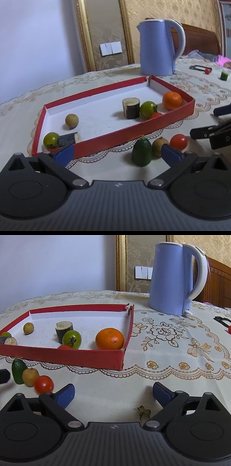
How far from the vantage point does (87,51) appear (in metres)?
0.808

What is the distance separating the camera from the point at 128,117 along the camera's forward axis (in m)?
0.263

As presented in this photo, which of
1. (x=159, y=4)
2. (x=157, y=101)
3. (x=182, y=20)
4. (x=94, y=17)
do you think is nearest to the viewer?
(x=157, y=101)

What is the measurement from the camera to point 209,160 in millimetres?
70

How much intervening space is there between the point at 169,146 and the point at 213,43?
7.801ft

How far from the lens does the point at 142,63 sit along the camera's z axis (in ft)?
1.650

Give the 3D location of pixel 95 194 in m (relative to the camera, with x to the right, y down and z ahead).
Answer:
(-0.009, 0.036, 0.052)

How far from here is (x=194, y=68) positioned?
52.2cm

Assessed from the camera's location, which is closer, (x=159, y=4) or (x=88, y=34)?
(x=88, y=34)

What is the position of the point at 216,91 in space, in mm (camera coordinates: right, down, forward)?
(313, -74, 316)

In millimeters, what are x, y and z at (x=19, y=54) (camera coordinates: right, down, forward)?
(-672, -414, 659)

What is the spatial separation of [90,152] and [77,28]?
0.868m

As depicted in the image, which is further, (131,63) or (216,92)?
(131,63)

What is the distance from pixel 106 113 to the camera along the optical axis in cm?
29.4

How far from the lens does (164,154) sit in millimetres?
125

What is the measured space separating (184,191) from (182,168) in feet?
0.073

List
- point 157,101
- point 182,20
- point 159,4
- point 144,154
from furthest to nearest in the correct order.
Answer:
point 182,20 > point 159,4 > point 157,101 > point 144,154

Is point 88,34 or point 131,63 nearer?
point 88,34

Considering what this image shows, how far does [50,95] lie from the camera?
465 mm

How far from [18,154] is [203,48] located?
202.0cm

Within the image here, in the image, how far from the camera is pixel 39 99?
45.0 centimetres

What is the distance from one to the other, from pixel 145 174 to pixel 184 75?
1.466 feet

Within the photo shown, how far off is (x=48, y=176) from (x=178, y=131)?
213mm
